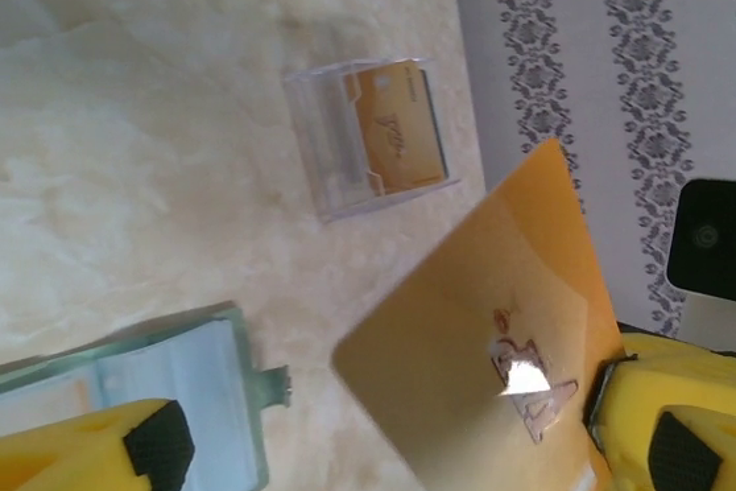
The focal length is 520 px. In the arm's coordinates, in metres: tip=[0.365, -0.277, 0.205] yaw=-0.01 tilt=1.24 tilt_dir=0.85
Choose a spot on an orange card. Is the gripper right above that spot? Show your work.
Orange card: at (470, 366)
Where the gripper would land: (417, 427)
Gap right in the picture: about -0.005 m, after correcting for the viewing angle (in raw pixels, the point is right of the landing spot)
Gap up in the picture: about 0.010 m
Picture right, in the arm's axes = (cos(yaw), sin(yaw)) = (cos(-0.01), sin(-0.01)) = (1.000, -0.010)
Picture up, in the arm's axes = (-sin(yaw), cos(yaw)) = (0.010, 1.000)
Move = gap right * picture right + gap up * picture up = -0.005 * (1.000, -0.010) + 0.010 * (0.010, 1.000) = (-0.005, 0.010) m
Goal = tip + move = (0.365, -0.277) + (-0.005, 0.010) = (0.360, -0.267) m
Distance to move = sqrt((-0.005)^2 + 0.010^2) = 0.011 m
Lined up (within 0.02 m)? 0.011 < 0.02, so yes
